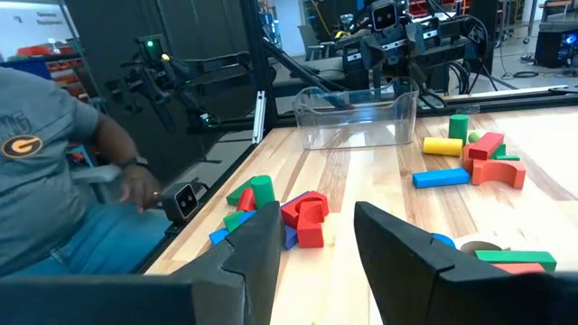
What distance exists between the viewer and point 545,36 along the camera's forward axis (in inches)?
139.49

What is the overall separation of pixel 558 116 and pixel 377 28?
416 mm

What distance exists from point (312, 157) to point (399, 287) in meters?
0.538

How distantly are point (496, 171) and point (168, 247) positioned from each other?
477mm

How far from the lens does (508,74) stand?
3650 mm

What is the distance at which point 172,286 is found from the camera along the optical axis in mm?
35

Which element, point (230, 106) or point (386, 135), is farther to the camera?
point (230, 106)

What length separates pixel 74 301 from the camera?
0.036 meters

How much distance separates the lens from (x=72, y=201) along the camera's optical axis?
1.937 ft

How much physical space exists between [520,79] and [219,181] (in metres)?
4.158

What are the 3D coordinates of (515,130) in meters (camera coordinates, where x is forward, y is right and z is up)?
(0.571, 0.433, 0.068)

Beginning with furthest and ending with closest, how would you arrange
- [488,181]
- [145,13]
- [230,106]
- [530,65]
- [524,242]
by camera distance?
[530,65] → [145,13] → [230,106] → [488,181] → [524,242]

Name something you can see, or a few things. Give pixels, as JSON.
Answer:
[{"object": "seated person", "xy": [54, 162]}]

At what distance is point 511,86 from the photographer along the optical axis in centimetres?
322.4

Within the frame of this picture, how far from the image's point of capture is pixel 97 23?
144.9 cm

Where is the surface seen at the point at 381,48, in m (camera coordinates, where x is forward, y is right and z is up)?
(0.525, 0.156, 0.209)

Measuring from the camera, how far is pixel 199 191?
49.7 centimetres

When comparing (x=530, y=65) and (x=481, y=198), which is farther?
(x=530, y=65)
